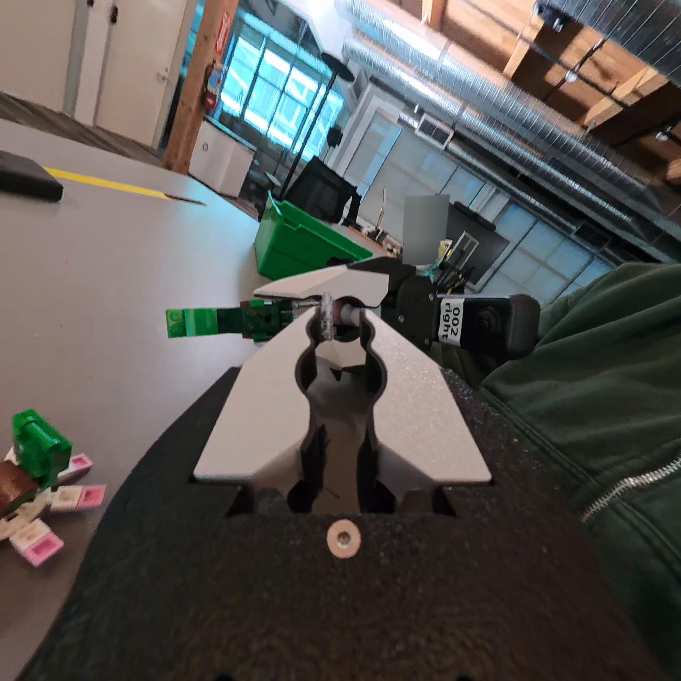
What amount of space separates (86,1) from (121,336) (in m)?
4.749

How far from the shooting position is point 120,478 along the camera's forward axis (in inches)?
5.63

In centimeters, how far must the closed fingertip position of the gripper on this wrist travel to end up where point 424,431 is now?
9.0

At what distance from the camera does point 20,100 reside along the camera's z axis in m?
2.797

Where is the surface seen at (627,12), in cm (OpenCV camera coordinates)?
(174.8, -199.6, 173.9)

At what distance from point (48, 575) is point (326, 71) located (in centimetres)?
665.1

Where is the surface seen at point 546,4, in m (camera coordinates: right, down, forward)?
(1.555, -2.539, 2.158)

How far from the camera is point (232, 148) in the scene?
3.845 metres

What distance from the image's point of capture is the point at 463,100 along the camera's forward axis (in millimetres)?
4362

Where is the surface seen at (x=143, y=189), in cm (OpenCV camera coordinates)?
(-34.8, -26.6, 50.6)

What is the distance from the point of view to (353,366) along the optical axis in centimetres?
21.3

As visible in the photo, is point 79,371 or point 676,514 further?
point 79,371

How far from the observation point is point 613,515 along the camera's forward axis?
0.159 m

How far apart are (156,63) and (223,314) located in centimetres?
545.0

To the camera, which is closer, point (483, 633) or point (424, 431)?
point (483, 633)

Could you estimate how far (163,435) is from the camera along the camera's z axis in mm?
72

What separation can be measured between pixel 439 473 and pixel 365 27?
5.697m

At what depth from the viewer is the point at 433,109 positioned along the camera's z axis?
4.625 meters

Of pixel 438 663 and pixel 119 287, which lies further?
pixel 119 287

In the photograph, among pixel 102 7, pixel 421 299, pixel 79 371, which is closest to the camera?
pixel 79 371

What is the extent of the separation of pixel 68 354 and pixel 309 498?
18.0 cm

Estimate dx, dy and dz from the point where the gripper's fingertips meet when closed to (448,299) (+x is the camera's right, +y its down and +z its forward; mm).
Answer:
(93, -21, 94)

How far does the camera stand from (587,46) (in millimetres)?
3075

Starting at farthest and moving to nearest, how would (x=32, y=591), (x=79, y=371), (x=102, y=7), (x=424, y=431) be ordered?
(x=102, y=7)
(x=79, y=371)
(x=32, y=591)
(x=424, y=431)

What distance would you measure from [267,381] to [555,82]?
5738 mm

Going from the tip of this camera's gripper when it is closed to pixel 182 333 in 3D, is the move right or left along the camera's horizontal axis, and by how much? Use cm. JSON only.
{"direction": "left", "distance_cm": 8.9}

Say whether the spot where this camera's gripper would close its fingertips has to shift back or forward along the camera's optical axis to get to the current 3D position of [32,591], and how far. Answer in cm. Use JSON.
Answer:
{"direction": "back", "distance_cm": 5.1}
